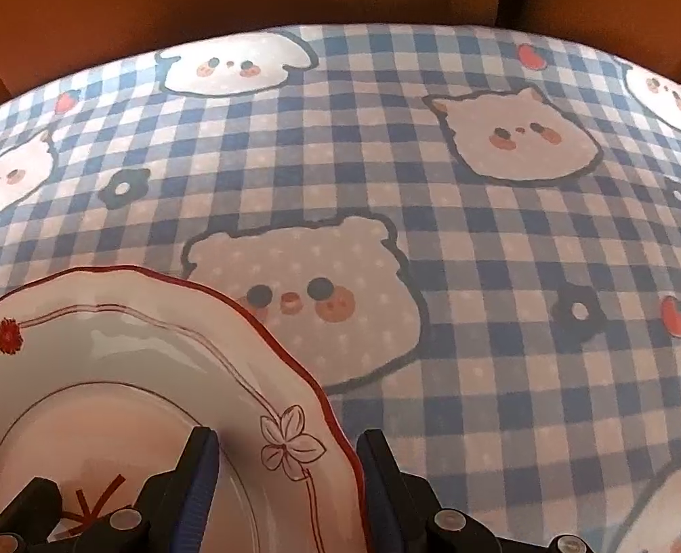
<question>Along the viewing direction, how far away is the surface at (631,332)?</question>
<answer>about 159mm</answer>
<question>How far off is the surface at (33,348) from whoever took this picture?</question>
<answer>about 114mm</answer>
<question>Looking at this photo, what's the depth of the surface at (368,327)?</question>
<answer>about 161mm</answer>
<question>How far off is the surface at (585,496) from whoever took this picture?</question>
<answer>about 126mm</answer>
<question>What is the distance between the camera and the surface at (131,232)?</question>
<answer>about 185mm</answer>
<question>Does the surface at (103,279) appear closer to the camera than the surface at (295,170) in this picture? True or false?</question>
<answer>true</answer>
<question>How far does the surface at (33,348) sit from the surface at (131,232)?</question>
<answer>about 85mm</answer>
